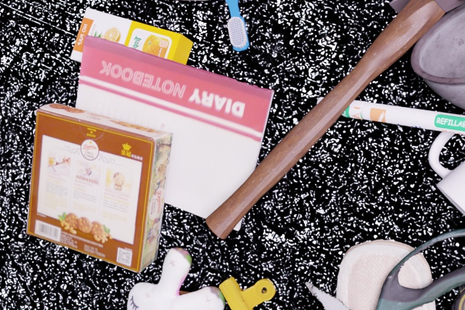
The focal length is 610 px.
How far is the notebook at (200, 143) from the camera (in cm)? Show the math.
Edges: (76, 104), (258, 159)
Actual span ~ 19.5 cm
Span in the image = sqrt((258 - 76)**2 + (159 - 104)**2) = 190 px
Depth = focal length * actual span / span in the image = 610 * 19.5 / 190 = 62.6 cm
